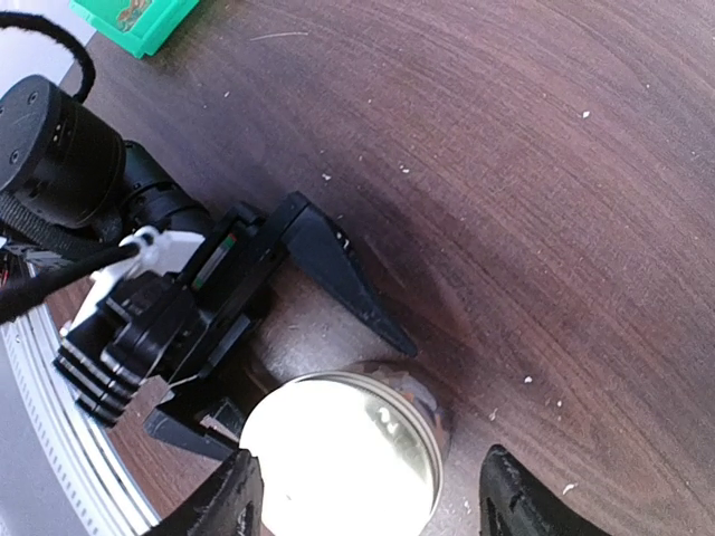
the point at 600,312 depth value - 166 mm
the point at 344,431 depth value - 128 mm
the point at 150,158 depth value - 192 mm
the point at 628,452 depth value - 149 mm
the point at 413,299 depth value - 197 mm
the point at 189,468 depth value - 224 mm
